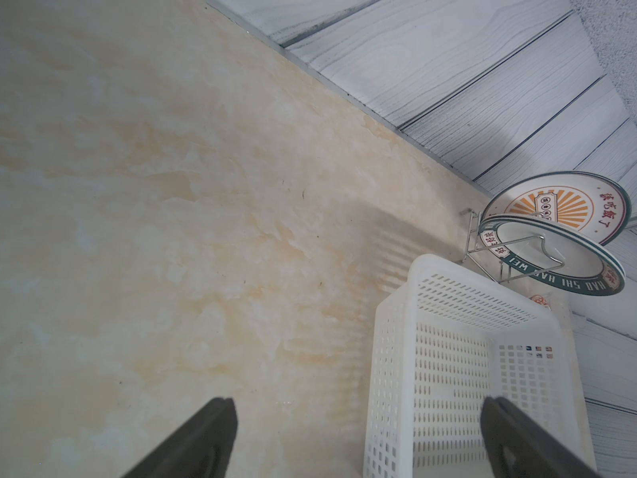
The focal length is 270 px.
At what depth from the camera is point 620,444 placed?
21.79 inches

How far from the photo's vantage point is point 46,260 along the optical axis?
0.726 feet

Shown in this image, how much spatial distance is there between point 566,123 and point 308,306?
0.527m

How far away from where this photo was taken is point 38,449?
19.3 centimetres

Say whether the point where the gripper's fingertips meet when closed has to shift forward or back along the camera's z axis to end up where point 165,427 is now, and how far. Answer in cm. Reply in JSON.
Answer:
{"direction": "forward", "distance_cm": 13.1}

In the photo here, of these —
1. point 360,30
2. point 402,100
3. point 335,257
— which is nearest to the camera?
point 335,257

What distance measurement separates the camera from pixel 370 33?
0.367 meters

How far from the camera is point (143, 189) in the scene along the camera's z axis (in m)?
0.262

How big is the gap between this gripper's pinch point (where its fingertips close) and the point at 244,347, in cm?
19.5

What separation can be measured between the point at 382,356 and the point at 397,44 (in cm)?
38.8

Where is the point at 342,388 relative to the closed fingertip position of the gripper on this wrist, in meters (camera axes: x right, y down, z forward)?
(0.017, 0.105, 0.205)

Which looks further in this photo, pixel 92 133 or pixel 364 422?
pixel 364 422

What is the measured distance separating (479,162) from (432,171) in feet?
0.423

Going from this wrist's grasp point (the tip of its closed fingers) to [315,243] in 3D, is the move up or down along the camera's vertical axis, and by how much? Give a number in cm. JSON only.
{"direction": "up", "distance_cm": 4.8}

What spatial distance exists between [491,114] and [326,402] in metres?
0.491

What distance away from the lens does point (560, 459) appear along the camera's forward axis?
0.055 meters

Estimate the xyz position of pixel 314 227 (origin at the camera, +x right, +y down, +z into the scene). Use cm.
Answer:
(-0.3, -1.2, 33.5)

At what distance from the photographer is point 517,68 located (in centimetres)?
37.1

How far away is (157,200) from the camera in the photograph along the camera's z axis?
0.870 ft

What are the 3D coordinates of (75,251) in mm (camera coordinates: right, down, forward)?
(-185, 9, 230)

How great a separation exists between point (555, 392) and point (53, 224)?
60.6 cm

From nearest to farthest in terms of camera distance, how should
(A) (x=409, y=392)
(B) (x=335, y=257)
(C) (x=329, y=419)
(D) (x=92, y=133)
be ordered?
(A) (x=409, y=392), (D) (x=92, y=133), (C) (x=329, y=419), (B) (x=335, y=257)

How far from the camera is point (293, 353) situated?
28.3cm

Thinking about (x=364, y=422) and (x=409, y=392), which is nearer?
(x=409, y=392)

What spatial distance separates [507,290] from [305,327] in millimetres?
275

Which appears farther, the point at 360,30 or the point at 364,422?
the point at 360,30

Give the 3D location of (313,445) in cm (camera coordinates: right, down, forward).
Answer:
(-0.5, 19.7, 26.7)
